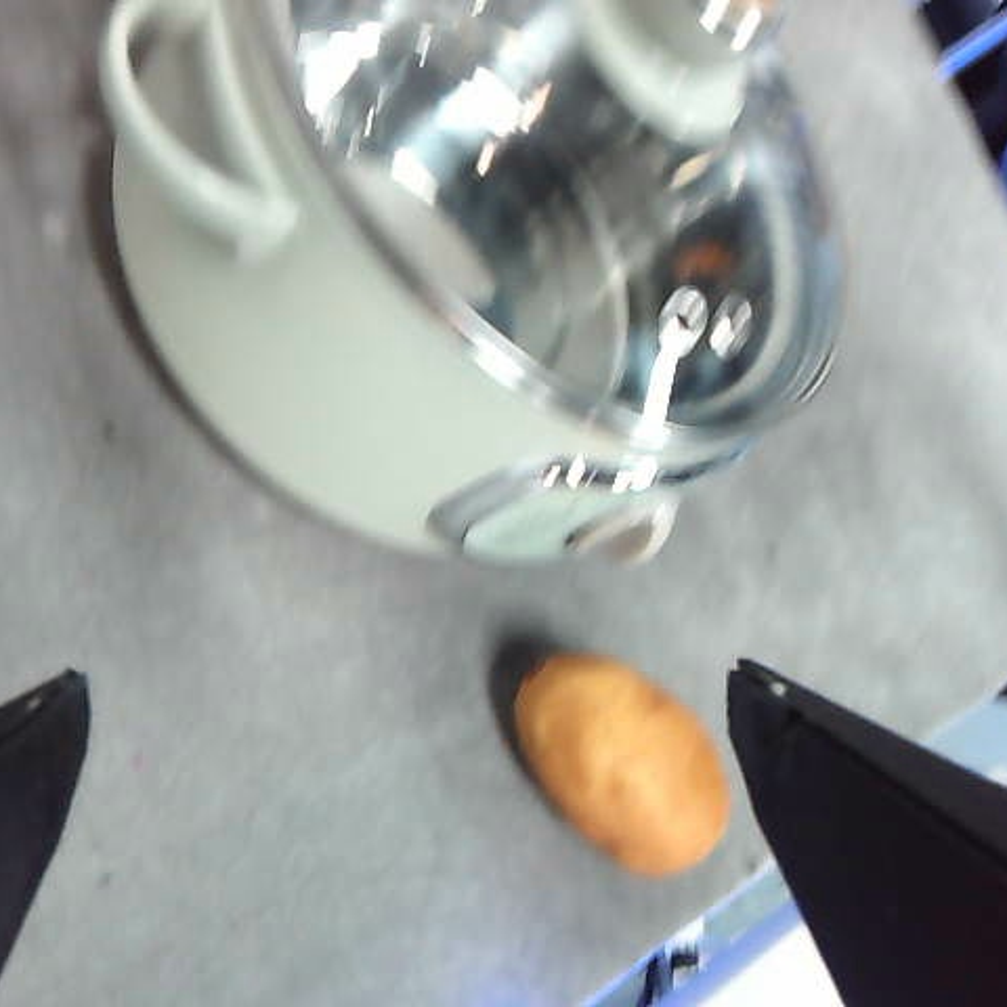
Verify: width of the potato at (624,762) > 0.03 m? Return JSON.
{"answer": true}

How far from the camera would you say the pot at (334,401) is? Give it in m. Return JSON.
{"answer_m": 0.279}

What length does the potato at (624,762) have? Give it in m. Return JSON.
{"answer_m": 0.098}

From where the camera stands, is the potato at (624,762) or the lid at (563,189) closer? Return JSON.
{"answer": "potato"}

